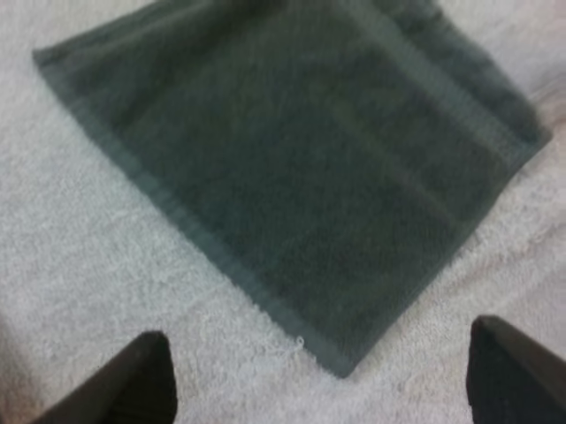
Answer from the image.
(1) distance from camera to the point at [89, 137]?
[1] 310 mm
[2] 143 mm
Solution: 1
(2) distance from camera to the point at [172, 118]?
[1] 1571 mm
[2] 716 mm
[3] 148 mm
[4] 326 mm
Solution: 4
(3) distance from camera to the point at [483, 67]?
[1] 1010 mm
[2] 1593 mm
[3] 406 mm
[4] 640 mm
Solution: 3
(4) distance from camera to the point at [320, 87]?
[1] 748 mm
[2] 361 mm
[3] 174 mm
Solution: 2
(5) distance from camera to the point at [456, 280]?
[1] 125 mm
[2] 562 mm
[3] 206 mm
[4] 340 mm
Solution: 4
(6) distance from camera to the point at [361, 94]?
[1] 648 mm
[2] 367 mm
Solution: 2
